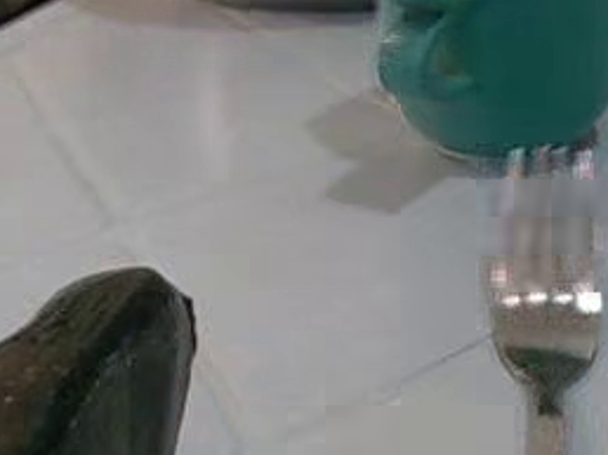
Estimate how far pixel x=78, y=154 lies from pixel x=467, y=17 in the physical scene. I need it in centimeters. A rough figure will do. 15
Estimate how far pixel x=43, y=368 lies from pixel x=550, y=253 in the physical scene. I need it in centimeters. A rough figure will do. 19
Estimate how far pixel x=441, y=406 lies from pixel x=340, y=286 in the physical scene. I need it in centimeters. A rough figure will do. 5
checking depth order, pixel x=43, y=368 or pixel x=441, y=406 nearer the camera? pixel x=43, y=368
